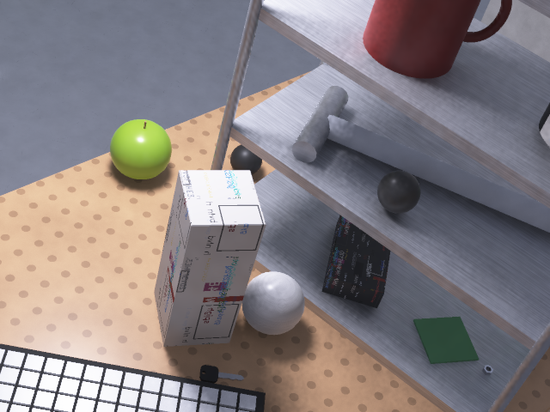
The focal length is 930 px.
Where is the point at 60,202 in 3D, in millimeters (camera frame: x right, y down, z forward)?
(-245, -3, 1065)

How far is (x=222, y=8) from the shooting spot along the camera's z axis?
109.39 inches

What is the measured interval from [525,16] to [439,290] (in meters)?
0.721

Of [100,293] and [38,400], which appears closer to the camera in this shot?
[38,400]

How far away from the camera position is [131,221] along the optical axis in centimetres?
107.0

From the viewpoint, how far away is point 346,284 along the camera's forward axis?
1.024 m

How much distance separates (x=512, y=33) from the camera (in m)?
1.643

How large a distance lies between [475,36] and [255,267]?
1.191ft

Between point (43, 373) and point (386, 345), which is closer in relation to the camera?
point (43, 373)

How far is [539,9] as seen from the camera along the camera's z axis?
70.1cm

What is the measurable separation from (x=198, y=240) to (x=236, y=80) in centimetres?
17.9

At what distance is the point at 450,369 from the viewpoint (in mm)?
1003

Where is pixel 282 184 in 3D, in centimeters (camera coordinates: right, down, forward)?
(0.9, -2.7, 115.1)

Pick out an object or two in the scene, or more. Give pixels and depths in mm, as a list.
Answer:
- tile (445, 340): 1027 mm
- ball (273, 303): 953 mm

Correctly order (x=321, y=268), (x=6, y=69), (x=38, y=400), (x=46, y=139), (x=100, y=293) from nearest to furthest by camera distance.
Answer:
(x=38, y=400) < (x=100, y=293) < (x=321, y=268) < (x=46, y=139) < (x=6, y=69)

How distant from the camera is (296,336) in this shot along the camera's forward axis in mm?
1005

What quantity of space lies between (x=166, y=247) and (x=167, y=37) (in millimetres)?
1766

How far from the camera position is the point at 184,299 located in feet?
2.973
